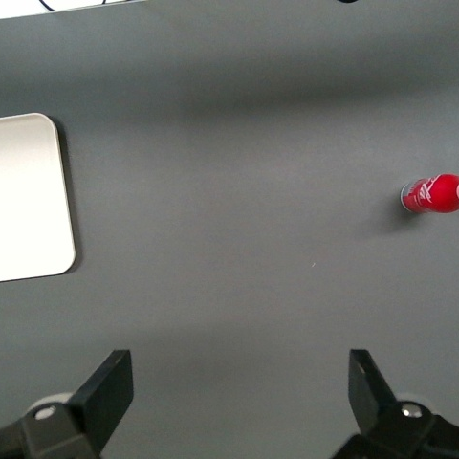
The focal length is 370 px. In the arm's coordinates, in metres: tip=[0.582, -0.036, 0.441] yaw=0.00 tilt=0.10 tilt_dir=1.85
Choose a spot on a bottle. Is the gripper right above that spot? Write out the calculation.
Bottle: at (443, 193)
Going straight down, the gripper lands at: (263, 254)
Error right in the picture ≈ 0.228 m
Error up in the picture ≈ 0.085 m
Picture right, in the arm's axes = (cos(yaw), sin(yaw)) = (cos(0.00), sin(0.00)) = (1.000, 0.000)
Picture up, in the arm's axes = (-sin(yaw), cos(yaw)) = (0.000, 1.000)
Move = error right · picture right + error up · picture up = 0.228 · (1.000, 0.000) + 0.085 · (0.000, 1.000) = (0.228, 0.085) m
Target = tip + move = (0.582, -0.036) + (0.228, 0.085) = (0.810, 0.049) m
Length of the move = √(0.228² + 0.085²) = 0.243 m
Lined up (within 0.02 m)? 0.243 ≥ 0.02, so no
